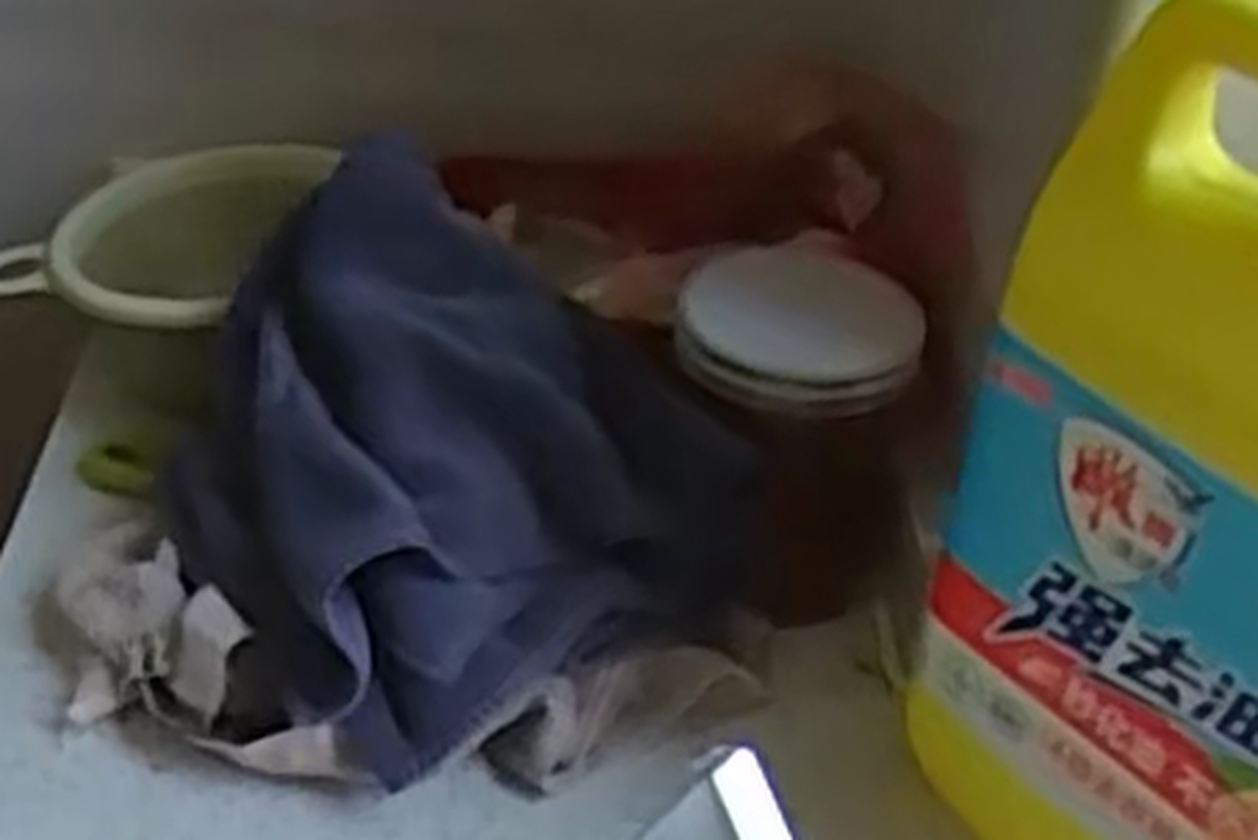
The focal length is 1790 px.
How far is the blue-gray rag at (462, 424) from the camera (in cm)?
60.9
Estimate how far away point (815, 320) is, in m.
0.61
